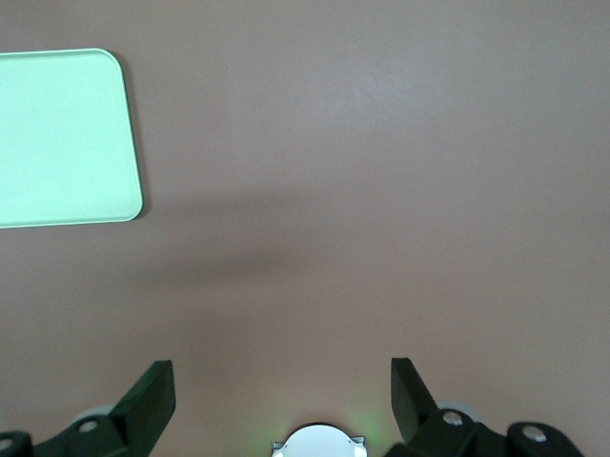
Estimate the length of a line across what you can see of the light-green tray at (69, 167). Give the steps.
Physical size ≈ 26.9 cm
Edges: (62, 51), (71, 223)
Apparent size = √((71 - 62)² + (223 - 51)²) = 172 px
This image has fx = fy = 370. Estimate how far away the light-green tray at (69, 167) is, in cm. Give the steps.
Distance from the camera = focal length · physical size / apparent size = 370 · 26.9 / 172 = 57.9 cm
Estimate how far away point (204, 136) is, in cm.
58.8
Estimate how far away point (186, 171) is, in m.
0.601
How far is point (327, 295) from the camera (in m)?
0.652
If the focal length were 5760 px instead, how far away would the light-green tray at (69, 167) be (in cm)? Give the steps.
Distance from the camera = focal length · physical size / apparent size = 5760 · 26.9 / 172 = 900.8 cm
